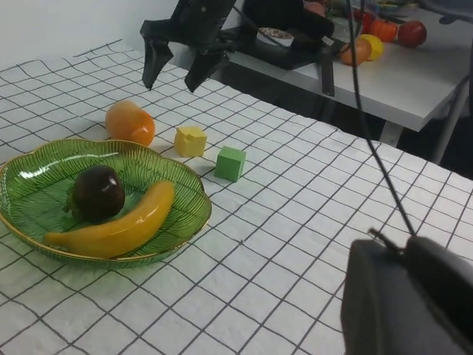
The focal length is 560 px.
The true width of the mango at (130, 124) is 0.076 m.
In this photo, of the plate at (32, 185) and the mango at (130, 124), the one closer to the camera is the plate.
The straight-line distance between the mango at (130, 124) and the plate at (32, 185) is 0.177 m.
